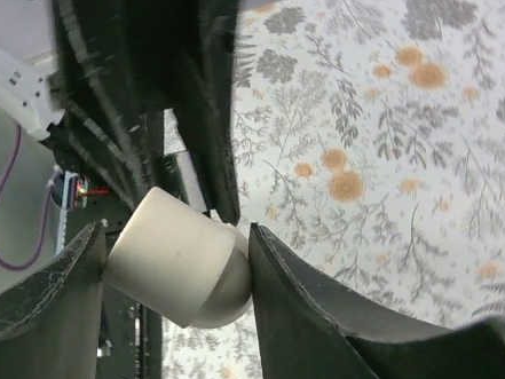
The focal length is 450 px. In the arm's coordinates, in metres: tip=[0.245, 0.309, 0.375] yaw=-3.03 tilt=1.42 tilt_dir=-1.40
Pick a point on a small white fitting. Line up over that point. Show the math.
Small white fitting: pixel (176, 261)
Where the gripper would land: (179, 236)
Gap right in the picture ≈ 0.005 m
Gap up in the picture ≈ -0.016 m
Picture right, in the arm's axes = (cos(yaw), sin(yaw)) = (cos(-3.03), sin(-3.03)) = (-0.994, -0.111)
Picture up, in the arm's axes = (-sin(yaw), cos(yaw)) = (0.111, -0.994)
Move = gap right × picture right + gap up × picture up = 0.005 × (-0.994, -0.111) + (-0.016) × (0.111, -0.994) = (-0.007, 0.015) m
Target = tip + move = (0.245, 0.309) + (-0.007, 0.015) = (0.238, 0.324) m
Length of the move = √((-0.007)² + 0.015²) = 0.017 m
Lined up already (within 0.02 m)? 0.017 < 0.02, so yes
